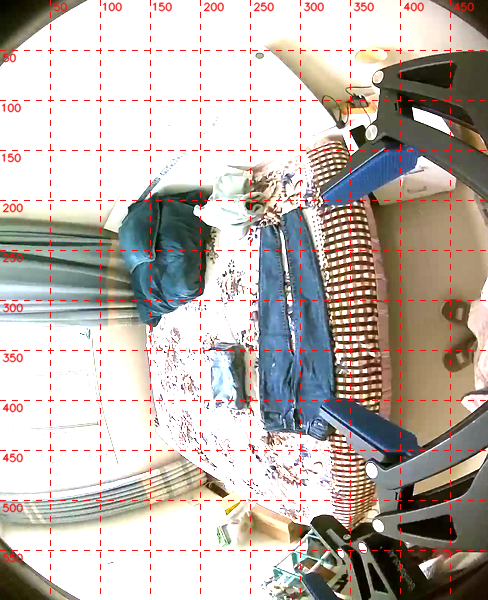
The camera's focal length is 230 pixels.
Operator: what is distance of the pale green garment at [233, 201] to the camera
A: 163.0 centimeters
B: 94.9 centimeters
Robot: B
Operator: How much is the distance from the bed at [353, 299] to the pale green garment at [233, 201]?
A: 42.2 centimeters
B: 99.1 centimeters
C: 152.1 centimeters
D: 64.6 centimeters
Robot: D
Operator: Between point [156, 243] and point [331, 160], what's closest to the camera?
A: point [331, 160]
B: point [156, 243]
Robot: A
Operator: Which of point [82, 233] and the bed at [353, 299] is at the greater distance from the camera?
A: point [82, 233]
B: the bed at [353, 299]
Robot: A
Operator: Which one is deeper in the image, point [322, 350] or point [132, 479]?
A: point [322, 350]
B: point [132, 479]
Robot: B
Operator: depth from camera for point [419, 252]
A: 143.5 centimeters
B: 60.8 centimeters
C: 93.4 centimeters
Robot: C
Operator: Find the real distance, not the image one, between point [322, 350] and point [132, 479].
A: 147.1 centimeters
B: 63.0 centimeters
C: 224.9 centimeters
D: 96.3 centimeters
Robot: C
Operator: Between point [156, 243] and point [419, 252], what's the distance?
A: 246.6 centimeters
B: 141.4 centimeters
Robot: B
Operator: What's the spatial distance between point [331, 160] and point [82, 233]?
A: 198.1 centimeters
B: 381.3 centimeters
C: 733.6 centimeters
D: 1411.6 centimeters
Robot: A
